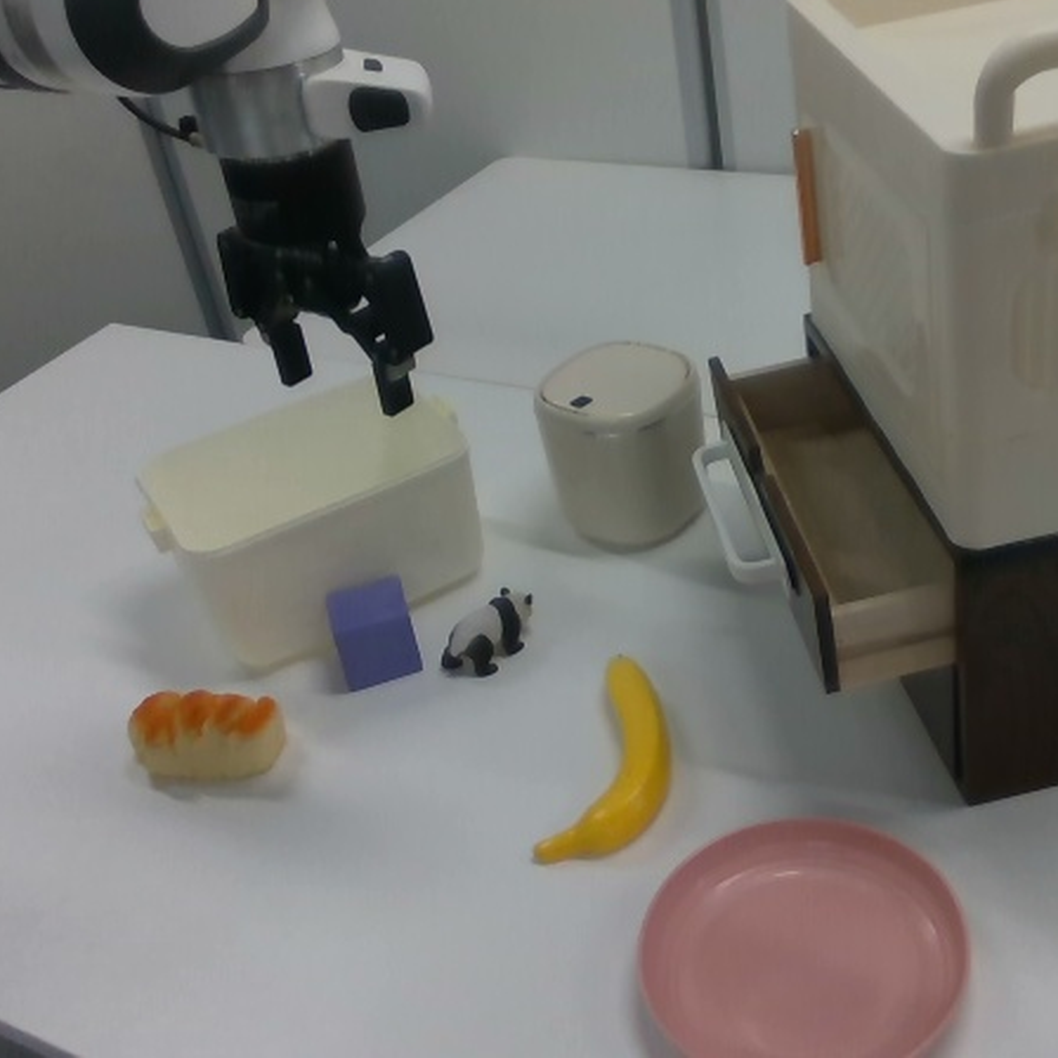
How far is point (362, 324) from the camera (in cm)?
85.0
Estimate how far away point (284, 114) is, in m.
0.78
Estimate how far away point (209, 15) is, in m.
0.70
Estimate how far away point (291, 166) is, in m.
0.81
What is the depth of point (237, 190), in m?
0.81
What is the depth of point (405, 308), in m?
0.84
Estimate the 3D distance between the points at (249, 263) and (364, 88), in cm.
16.1
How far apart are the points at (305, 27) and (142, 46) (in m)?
0.11
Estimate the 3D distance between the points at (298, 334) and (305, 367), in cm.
2.3
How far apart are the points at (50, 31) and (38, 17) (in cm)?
0.8
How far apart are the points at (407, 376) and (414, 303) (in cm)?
5.2
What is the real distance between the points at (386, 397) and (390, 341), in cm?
4.6
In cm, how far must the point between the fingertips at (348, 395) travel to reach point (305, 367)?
4.5
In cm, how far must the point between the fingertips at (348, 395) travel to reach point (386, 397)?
5.2
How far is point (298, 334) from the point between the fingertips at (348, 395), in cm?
5.5
